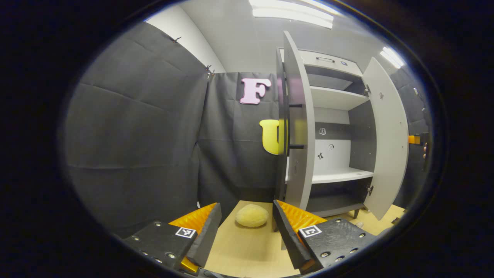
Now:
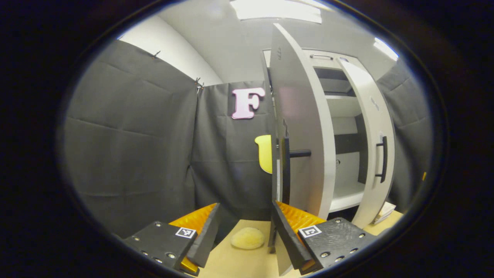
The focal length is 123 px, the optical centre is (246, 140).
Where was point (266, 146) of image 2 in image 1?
[270, 130]
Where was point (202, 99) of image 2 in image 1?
[212, 83]
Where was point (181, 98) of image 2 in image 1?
[194, 81]
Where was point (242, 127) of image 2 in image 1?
[248, 111]
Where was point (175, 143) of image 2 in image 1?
[185, 120]
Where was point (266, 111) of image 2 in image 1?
[270, 99]
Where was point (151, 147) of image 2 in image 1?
[164, 121]
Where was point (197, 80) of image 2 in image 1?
[208, 67]
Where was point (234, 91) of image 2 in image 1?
[243, 79]
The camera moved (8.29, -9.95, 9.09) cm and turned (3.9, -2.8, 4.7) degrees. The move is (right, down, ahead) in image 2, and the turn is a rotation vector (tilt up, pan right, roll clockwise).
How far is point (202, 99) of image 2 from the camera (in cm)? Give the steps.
Match in image 1: (212, 83)
Lens distortion: too large to triangulate
Depth by eye ≈ 107.9 cm
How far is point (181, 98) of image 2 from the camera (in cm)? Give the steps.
Match in image 1: (194, 81)
Lens distortion: too large to triangulate
Depth by eye ≈ 90.0 cm
